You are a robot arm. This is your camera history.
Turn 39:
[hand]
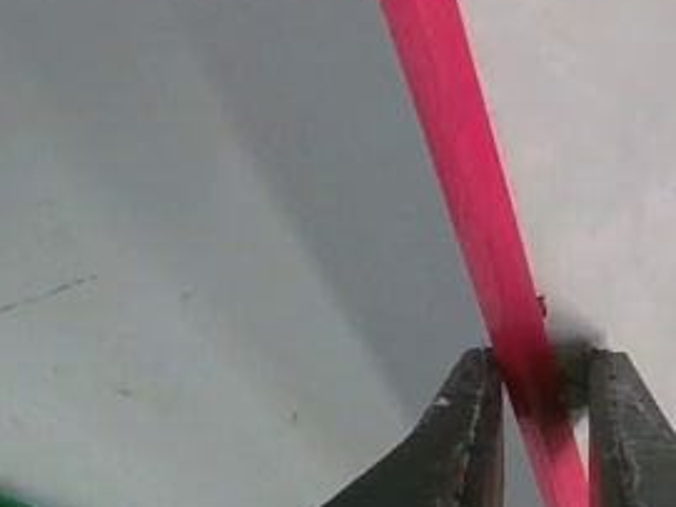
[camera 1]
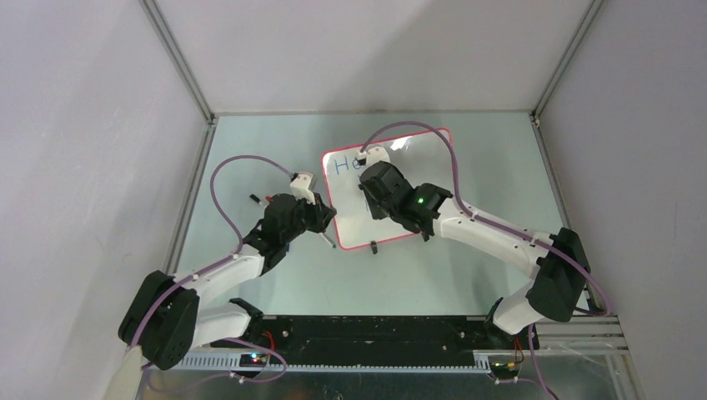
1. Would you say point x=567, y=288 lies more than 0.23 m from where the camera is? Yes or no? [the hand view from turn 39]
no
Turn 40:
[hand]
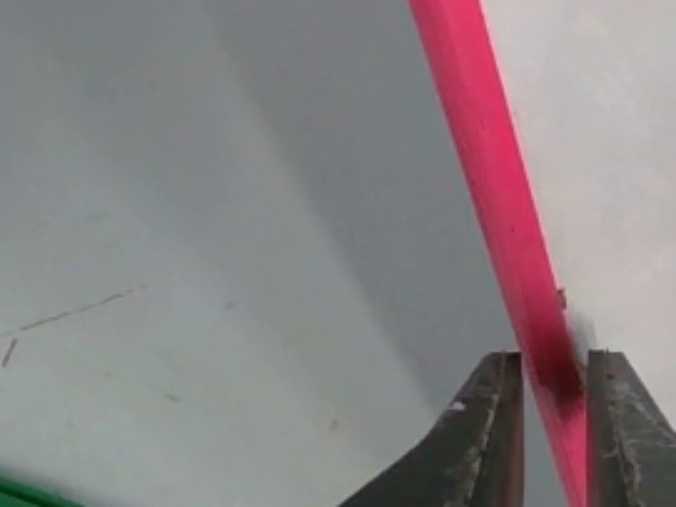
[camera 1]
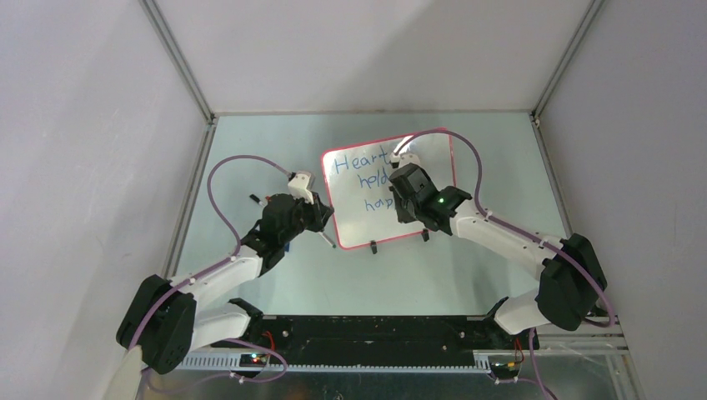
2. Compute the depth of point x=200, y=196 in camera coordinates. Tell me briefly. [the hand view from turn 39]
Point x=200, y=196 sits about 0.261 m away.
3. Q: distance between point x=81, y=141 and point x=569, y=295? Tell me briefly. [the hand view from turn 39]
It comes to 0.155 m.
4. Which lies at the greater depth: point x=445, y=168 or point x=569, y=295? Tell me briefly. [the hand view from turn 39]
point x=569, y=295
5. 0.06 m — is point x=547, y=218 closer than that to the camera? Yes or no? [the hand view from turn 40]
no
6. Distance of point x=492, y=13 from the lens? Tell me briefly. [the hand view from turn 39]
The depth is 0.108 m.
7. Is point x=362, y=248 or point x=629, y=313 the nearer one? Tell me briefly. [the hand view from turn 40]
Going with point x=629, y=313.
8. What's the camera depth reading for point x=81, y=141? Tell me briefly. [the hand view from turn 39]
Maybe 0.260 m.
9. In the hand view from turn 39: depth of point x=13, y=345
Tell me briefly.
Its depth is about 0.246 m.
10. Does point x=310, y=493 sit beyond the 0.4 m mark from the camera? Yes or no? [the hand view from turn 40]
no
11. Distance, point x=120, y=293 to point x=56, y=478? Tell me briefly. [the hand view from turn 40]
It comes to 0.044 m.
